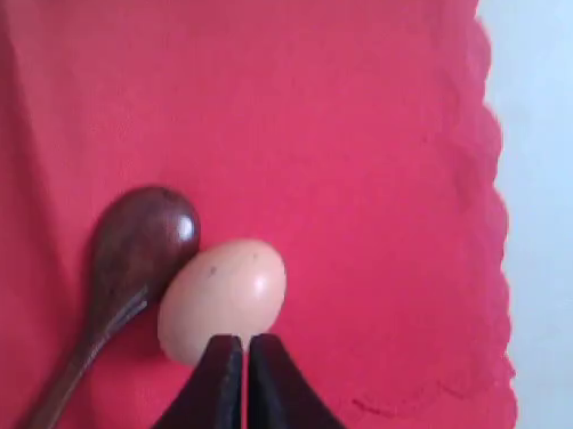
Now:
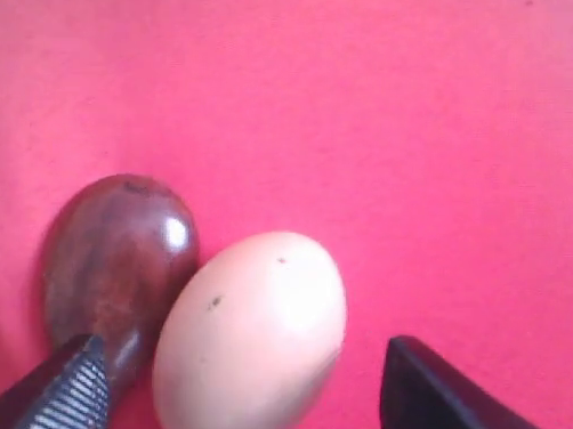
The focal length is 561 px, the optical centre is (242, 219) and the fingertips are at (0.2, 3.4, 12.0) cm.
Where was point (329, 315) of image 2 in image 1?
[276, 292]
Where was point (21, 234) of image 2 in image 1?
[87, 210]
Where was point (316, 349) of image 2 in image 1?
[264, 310]
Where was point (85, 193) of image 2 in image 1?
[134, 191]
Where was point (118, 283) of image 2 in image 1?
[147, 252]
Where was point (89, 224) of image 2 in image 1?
[135, 212]
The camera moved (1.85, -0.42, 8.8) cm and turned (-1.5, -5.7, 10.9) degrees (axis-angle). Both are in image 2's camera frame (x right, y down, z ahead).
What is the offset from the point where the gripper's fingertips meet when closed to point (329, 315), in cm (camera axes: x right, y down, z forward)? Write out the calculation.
Match in image 1: (276, 292)
Lens distortion: small
Without the rotation = (276, 292) rotated by (1.5, 5.7, -10.9) degrees = (344, 265)
Disparity in y = 265 - 315 = -50 px
Pixels from centre = 265 - 219 = 46 px
Depth = (focal length × move down - pixels from centre × move ahead) / disparity = (561 × (-0.42) - 46 × 8.8) / (-50) = (-235.62 - 404.8) / (-50) = -640.42 / (-50) = 12.8 cm
Right of the camera = (x - centre x) × depth / focal length = (329 - 242) × 12.8 / 561 = 2.0 cm
Down from the camera = (y - centre y) × depth / focal length = (315 - 219) × 12.8 / 561 = 2.2 cm
Offset = (right, down, depth) - fingertips = (2.0, 2.2, 12.8) - (0.2, 3.4, 12.0) = (1.8, -1.2, 0.8) cm
Between the fingers? maybe
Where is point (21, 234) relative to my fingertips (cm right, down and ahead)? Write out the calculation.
Match in image 1: (87, 210)
Lens distortion: small
Without the rotation = (87, 210) rotated by (1.5, 5.7, -10.9) degrees = (145, 219)
Disparity in x = 145 - 21 = 124 px
Pixels from centre = 145 - 242 = -97 px
Depth = (focal length × move right - pixels from centre × move ahead) / disparity = (561 × 1.85 - (-97) × 8.8) / 124 = (1037.85 - (-853.6)) / 124 = 1891.45 / 124 = 15.3 cm
Right of the camera = (x - centre x) × depth / focal length = (21 - 242) × 15.3 / 561 = -6.0 cm
Down from the camera = (y - centre y) × depth / focal length = (234 - 219) × 15.3 / 561 = 0.4 cm
Offset = (right, down, depth) - fingertips = (-6.0, 0.4, 15.3) - (0.2, 3.4, 12.0) = (-6.2, -3.0, 3.3) cm
Between the fingers? no
